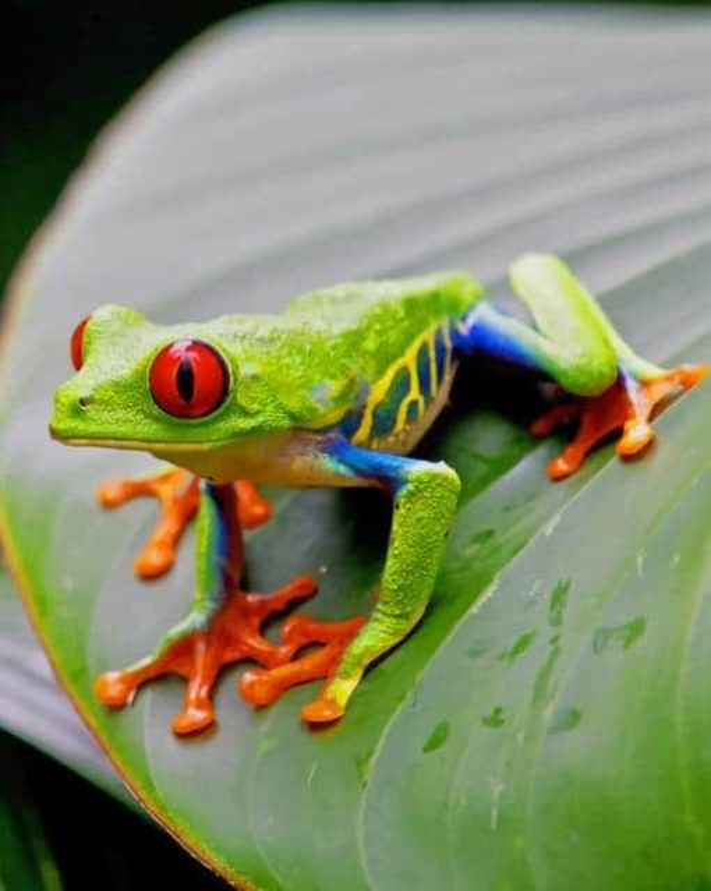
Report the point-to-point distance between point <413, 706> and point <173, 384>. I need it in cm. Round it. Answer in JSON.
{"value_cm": 3}
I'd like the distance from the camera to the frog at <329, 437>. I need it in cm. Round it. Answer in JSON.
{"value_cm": 15}
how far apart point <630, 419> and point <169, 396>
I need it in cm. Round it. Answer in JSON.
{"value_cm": 4}
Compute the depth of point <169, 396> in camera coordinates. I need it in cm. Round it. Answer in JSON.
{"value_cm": 14}
